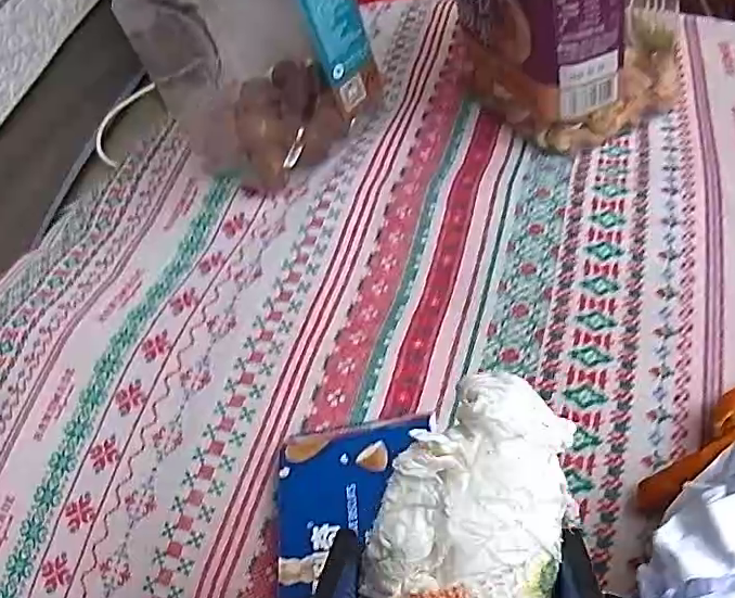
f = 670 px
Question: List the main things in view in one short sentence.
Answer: There are two clear packages of food, a blue box, a crumpled white bundle, and some orange and white items at the right edge.

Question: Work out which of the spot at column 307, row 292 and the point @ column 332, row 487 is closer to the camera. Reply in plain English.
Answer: The point @ column 332, row 487 is nearer the lens.

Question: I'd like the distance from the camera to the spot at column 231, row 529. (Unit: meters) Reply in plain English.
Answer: I'd say 0.241 m.

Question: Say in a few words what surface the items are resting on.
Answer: A patterned, striped cloth

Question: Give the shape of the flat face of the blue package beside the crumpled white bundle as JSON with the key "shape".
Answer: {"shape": "rectangular"}

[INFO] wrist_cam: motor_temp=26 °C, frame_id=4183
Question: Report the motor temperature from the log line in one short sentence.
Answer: The motor temperature is 26 °C.

